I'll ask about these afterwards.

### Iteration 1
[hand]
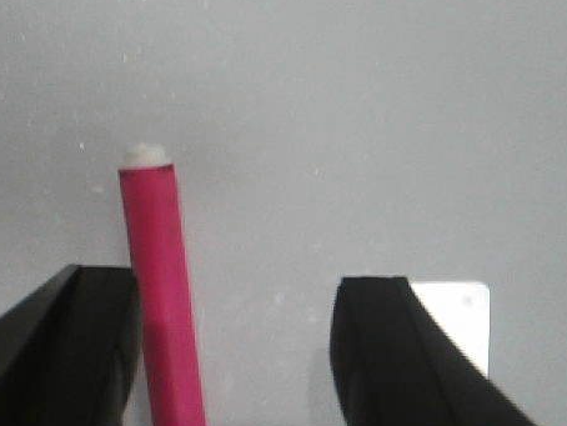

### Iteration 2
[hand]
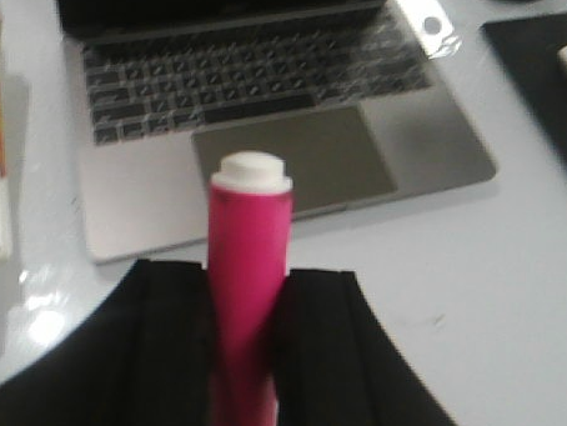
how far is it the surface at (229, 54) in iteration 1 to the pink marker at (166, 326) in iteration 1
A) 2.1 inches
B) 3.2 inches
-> B) 3.2 inches
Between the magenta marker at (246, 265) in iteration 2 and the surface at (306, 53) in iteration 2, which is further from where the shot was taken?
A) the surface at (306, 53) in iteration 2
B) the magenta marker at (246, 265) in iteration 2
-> A) the surface at (306, 53) in iteration 2
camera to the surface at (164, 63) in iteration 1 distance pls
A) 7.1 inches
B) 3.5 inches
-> A) 7.1 inches
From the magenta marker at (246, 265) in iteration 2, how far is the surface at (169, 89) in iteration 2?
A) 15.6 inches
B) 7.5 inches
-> A) 15.6 inches
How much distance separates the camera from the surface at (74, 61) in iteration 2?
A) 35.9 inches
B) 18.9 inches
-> B) 18.9 inches
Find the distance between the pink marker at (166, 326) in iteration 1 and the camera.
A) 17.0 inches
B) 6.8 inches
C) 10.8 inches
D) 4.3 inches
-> B) 6.8 inches
